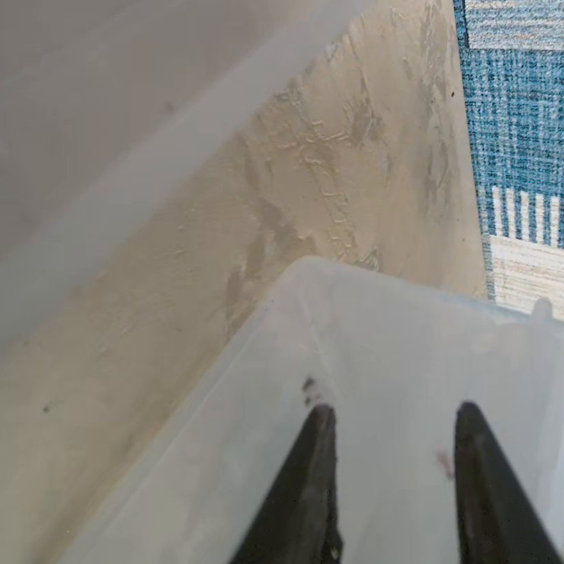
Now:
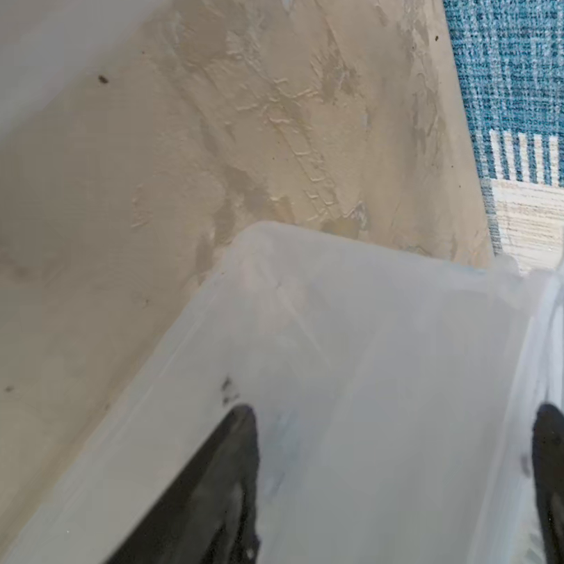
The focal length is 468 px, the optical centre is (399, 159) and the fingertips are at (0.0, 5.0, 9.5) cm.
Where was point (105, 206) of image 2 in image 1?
[154, 231]
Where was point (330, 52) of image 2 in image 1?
[362, 99]
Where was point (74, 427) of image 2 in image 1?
[105, 454]
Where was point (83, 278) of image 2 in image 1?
[126, 300]
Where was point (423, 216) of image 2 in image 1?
[430, 267]
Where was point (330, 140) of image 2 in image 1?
[354, 184]
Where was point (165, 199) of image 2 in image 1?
[206, 229]
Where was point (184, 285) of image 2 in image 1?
[213, 316]
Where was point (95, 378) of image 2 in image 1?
[124, 405]
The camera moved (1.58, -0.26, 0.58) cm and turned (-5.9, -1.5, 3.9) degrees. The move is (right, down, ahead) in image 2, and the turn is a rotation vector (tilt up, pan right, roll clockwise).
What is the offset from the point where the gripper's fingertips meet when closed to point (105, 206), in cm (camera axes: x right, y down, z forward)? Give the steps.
Match in image 1: (154, 231)
Lens distortion: small
Corrected for the turn = (154, 231) rotated by (5.9, 1.5, -3.9) degrees = (176, 197)
Disparity in x = 176 − 105 = 71 px
Pixels from centre = 176 − 399 = -223 px
Depth = (focal length × move right − pixels from centre × move ahead) ÷ disparity = (468 × 1.58 − (-223) × 0.58) ÷ 71 = (739.44 − (-129.34)) ÷ 71 = 868.78 ÷ 71 = 12.2 cm
Right of the camera = (x − centre x) × depth ÷ focal length = (105 − 399) × 12.2 ÷ 468 = -7.7 cm
Down from the camera = (y − centre y) × depth ÷ focal length = (206 − 159) × 12.2 ÷ 468 = 1.2 cm
From the fingertips = (right, down, depth) − fingertips = (-7.7, 1.2, 12.2) − (0.0, 5.0, 9.5) = (-7.7, -3.8, 2.7) cm
Between the fingers? no
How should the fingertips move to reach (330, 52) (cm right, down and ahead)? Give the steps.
Match in image 1: (362, 99)
Lens distortion: small
Corrected for the turn = (362, 99) rotated by (5.9, 1.5, -3.9) degrees = (368, 52)
Disparity in x = 368 − 330 = 38 px
Pixels from centre = 368 − 399 = -31 px
Depth = (focal length × move right − pixels from centre × move ahead) ÷ disparity = (468 × 1.58 − (-31) × 0.58) ÷ 38 = (739.44 − (-17.98)) ÷ 38 = 757.42 ÷ 38 = 19.9 cm
Right of the camera ≈ -2.9 cm
Down from the camera ≈ -4.3 cm
From the fingertips = (right, down, depth) − fingertips = (-2.9, -4.3, 19.9) − (0.0, 5.0, 9.5) = (-2.9, -9.3, 10.4) cm
Between the fingers? no
